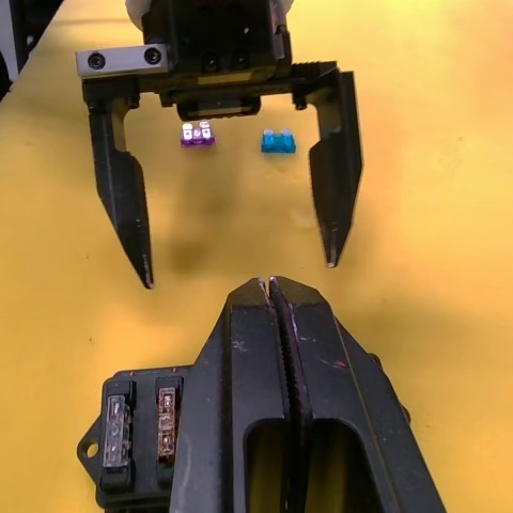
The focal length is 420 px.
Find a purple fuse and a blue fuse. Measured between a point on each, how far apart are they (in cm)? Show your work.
Purple fuse: pixel (193, 136), depth ≈ 22.8 cm
Blue fuse: pixel (275, 143), depth ≈ 22.3 cm
Offset in the image plane ≈ 4.4 cm
Depth offset = 22.8 - 22.3 = 0.5 cm
Straight-line distance = sqrt(offset in the image plane^2 + depth offset^2) = sqrt(4.4^2 + 0.5^2) = 4.4 cm
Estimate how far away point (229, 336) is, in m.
0.07
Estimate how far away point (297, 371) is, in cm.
6.5
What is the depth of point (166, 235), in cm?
19.6
